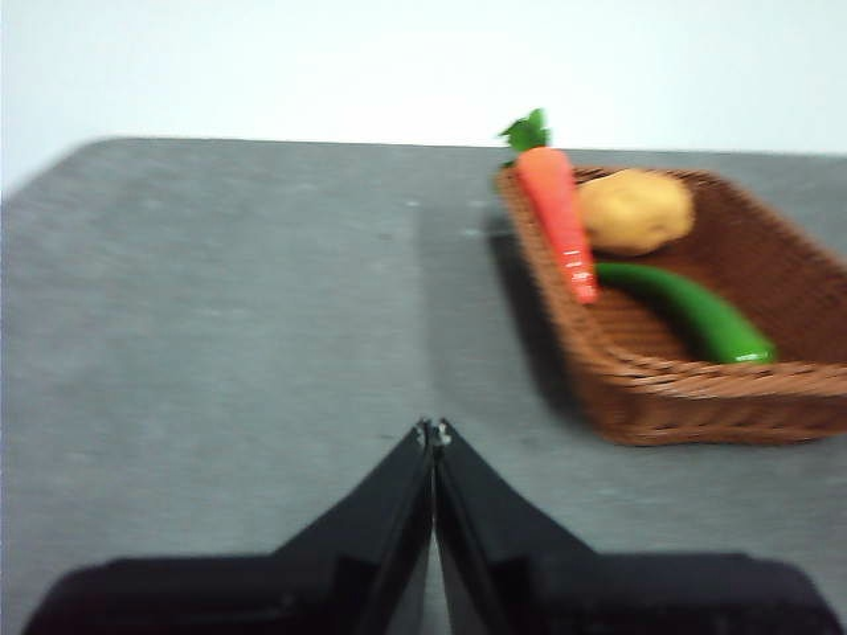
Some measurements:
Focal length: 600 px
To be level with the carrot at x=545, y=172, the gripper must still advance 33.3 centimeters.
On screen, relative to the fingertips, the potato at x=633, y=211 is higher.
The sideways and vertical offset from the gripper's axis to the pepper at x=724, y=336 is 15.6 centimeters right and 5.1 centimeters down.
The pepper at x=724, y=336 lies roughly 24.7 centimeters from the fingertips.
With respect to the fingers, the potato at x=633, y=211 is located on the right.
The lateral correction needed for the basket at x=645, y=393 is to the right.
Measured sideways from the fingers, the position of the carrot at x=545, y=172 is 8.2 centimeters right.
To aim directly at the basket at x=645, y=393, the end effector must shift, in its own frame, down.
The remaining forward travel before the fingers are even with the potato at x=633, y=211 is 31.9 centimeters.
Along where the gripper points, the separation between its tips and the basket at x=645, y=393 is 10.9 centimeters.
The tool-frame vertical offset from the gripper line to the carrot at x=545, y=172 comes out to 1.8 centimeters up.
